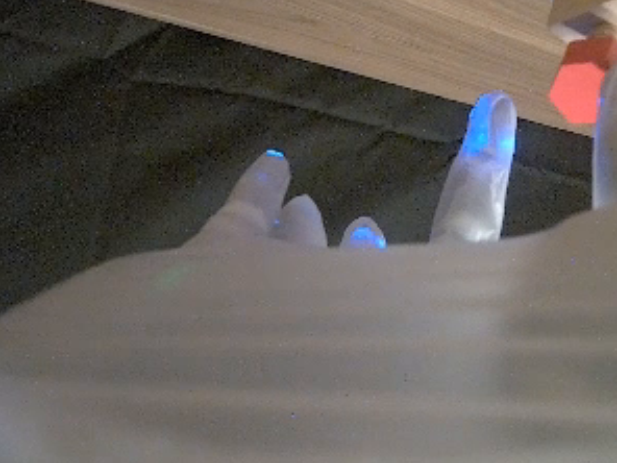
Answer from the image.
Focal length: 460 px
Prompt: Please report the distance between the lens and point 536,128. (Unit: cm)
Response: 60.4

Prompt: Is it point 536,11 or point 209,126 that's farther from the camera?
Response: point 209,126

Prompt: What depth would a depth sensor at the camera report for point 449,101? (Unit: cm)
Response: 57.4

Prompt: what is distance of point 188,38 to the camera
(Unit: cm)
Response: 51.7

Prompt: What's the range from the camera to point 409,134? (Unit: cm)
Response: 56.8

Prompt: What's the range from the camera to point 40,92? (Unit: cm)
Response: 50.0

